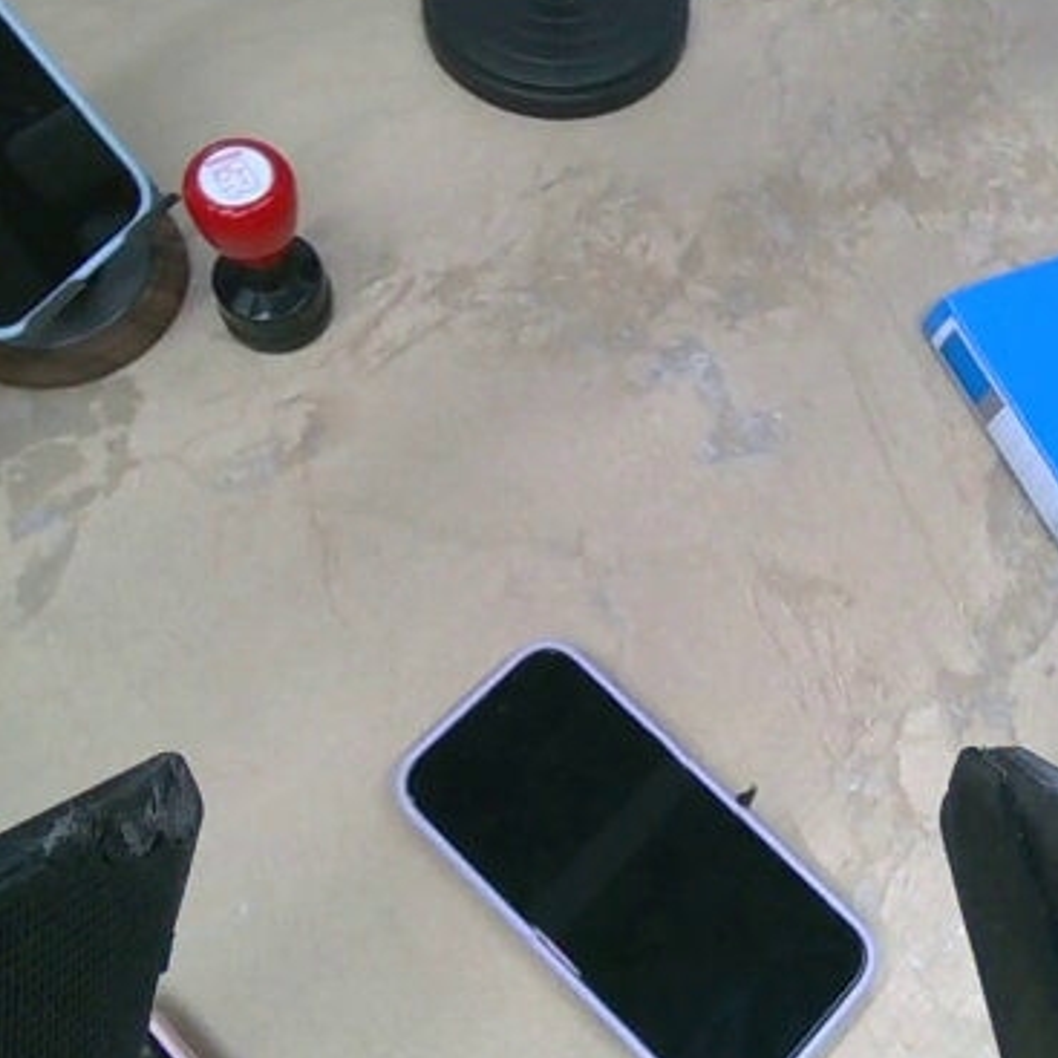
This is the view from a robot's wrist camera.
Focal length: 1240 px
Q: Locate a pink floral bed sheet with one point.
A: can't see any pink floral bed sheet
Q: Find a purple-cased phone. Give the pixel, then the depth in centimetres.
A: x=632, y=880, 38.3 cm
